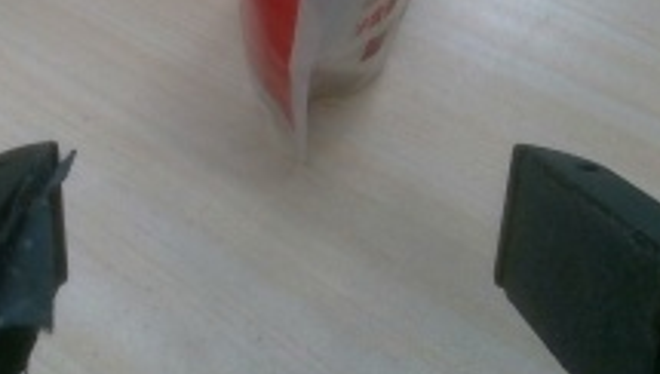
The spot at [167, 351] is at a depth of 15.0 cm.
Of the spot at [369, 363] and the spot at [274, 102], the camera is closer to the spot at [369, 363].
The spot at [210, 219] appears at a camera distance of 17.1 cm.
From the viewpoint of this photo, the spot at [563, 139] is 20.2 cm away.
From the viewpoint of this photo, the spot at [234, 305] is 15.9 cm away.
From where the picture was taken, the spot at [446, 354] is about 16.0 cm away.
As the crow flies, the spot at [167, 351] to the spot at [446, 354] is 6.3 cm.
As the crow flies, the spot at [210, 219] to the spot at [274, 102] is 3.7 cm.
